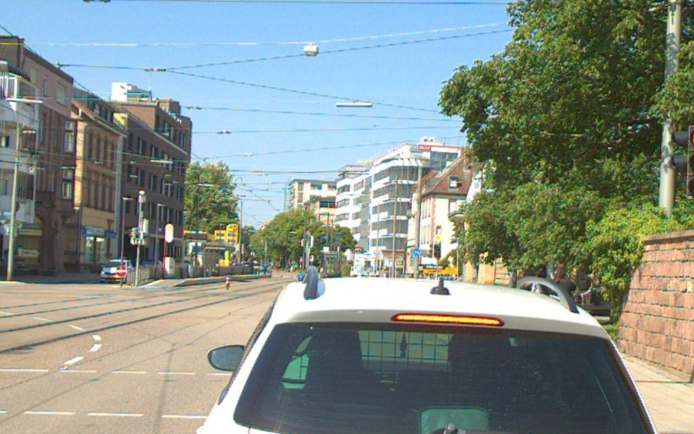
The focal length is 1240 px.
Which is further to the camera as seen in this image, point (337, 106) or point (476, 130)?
point (337, 106)

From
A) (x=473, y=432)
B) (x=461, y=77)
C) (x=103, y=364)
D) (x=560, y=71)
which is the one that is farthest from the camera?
(x=461, y=77)

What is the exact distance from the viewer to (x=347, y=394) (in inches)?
142

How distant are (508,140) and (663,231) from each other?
27.5 ft

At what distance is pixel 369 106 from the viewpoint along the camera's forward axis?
191 feet

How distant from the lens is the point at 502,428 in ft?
11.8

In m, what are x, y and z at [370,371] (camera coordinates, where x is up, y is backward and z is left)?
(-0.46, -3.86, -0.07)

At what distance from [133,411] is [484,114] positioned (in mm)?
17028

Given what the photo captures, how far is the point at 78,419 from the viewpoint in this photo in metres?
11.6

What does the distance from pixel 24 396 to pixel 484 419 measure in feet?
35.6

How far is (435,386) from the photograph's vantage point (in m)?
3.75

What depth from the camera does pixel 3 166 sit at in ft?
250

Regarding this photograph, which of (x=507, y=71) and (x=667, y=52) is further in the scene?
(x=507, y=71)

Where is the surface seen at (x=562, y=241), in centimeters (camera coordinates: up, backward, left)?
(-75, -3911, -685)

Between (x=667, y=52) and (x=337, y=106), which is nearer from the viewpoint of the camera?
(x=667, y=52)

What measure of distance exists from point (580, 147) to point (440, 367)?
2583cm

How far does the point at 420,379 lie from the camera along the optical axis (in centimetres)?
381

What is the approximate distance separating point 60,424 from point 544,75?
15579 millimetres

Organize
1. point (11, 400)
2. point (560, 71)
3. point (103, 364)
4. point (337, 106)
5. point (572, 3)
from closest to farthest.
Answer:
point (11, 400), point (103, 364), point (572, 3), point (560, 71), point (337, 106)

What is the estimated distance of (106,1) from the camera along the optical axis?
21.0 metres

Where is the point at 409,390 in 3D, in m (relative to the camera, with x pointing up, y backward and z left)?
(-0.52, -3.85, -0.20)

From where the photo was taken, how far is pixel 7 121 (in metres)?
76.4

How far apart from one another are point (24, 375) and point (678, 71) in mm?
13508
